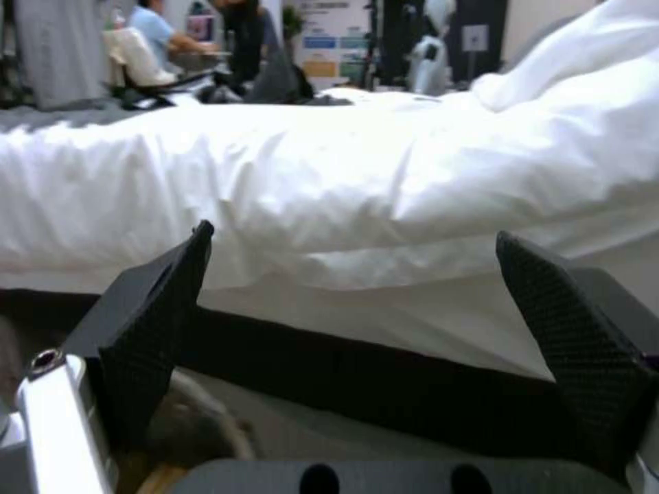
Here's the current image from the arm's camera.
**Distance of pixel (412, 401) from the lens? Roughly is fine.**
Maybe 51 cm.

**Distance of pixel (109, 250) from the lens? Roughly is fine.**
Maybe 54 cm.

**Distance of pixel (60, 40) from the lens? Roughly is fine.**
Maybe 113 cm.

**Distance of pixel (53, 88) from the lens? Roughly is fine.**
Maybe 115 cm.

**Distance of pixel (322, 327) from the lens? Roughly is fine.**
Maybe 51 cm.

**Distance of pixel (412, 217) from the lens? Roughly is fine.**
Maybe 37 cm.

